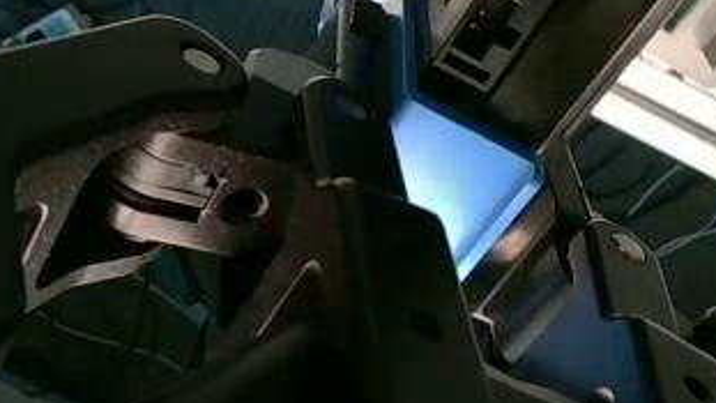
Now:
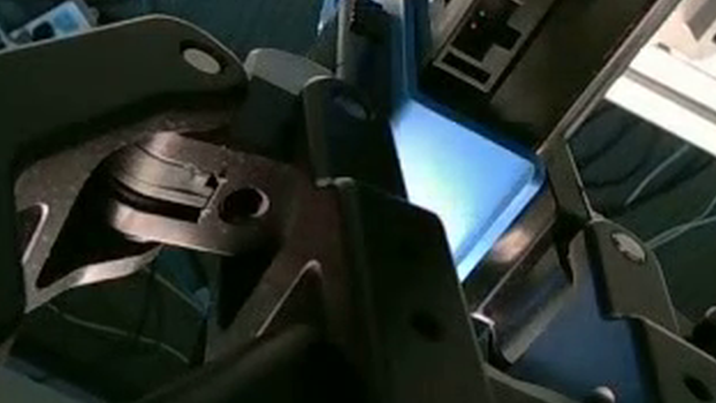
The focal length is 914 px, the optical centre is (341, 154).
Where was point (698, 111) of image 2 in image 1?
[712, 139]
